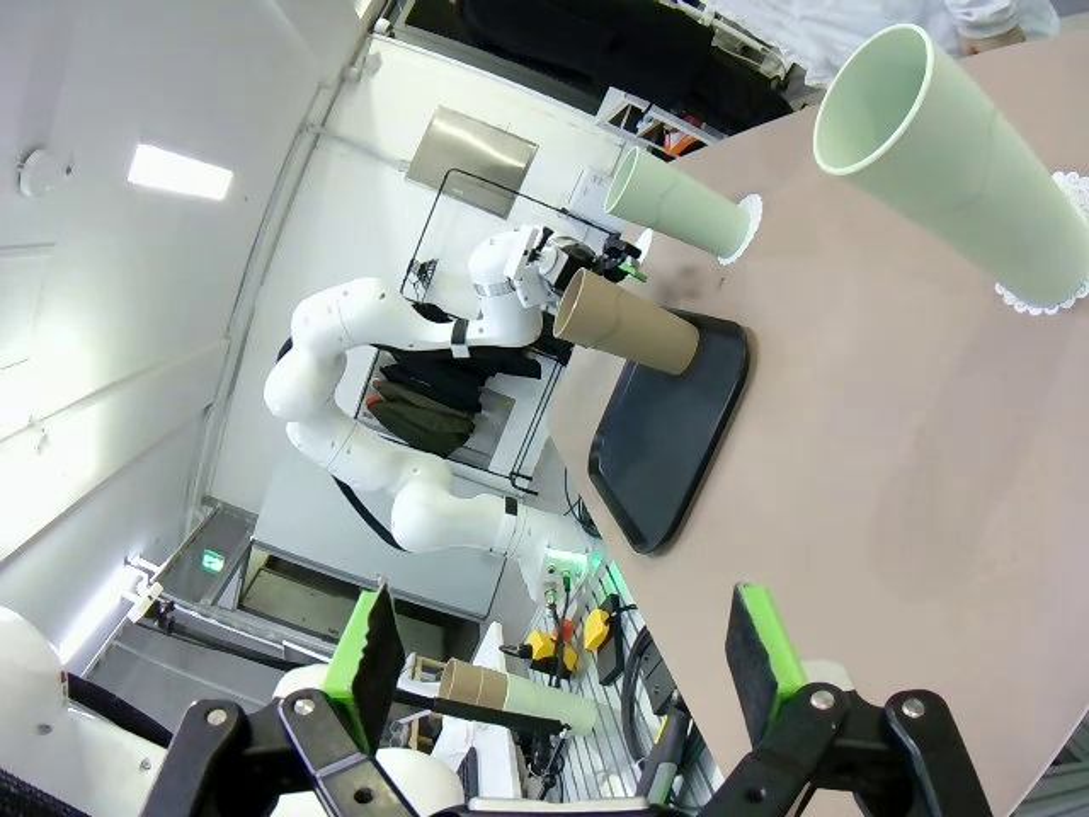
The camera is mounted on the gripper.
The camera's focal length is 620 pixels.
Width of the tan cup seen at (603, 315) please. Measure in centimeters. Around 7.1 cm.
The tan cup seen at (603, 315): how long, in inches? Around 6.4 in.
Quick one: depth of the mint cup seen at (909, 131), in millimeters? Around 199 mm.
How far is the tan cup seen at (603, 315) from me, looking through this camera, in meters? Around 0.655 m.
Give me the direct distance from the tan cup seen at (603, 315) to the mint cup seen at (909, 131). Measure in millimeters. Around 465 mm.
